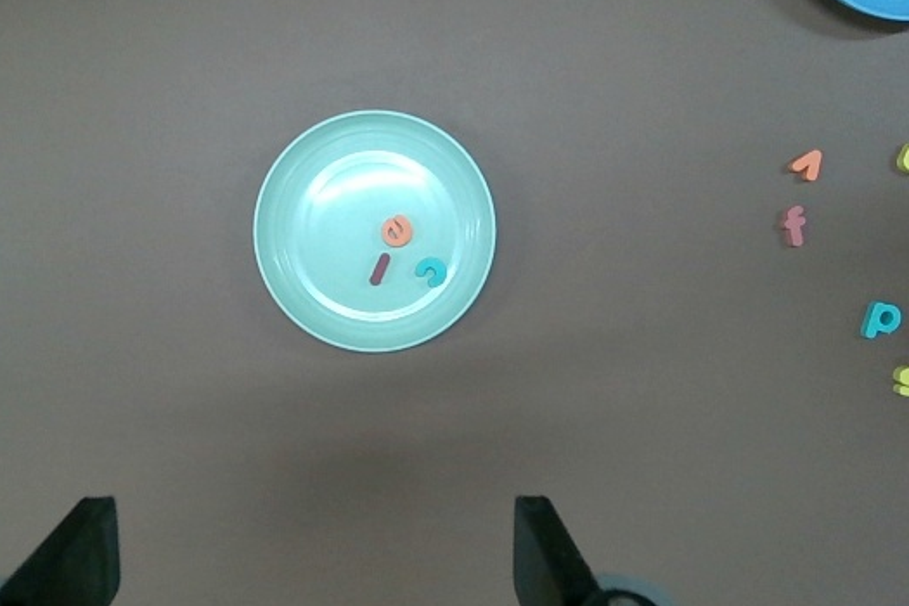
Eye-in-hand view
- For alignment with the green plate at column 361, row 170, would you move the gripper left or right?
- Right.
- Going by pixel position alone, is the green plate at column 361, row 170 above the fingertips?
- Yes.
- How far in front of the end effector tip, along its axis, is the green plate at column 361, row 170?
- 40.9 cm.
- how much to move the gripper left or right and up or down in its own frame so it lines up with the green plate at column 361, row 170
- Right by 1.0 cm; up by 9.9 cm.
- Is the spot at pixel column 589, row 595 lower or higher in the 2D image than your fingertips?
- Lower.
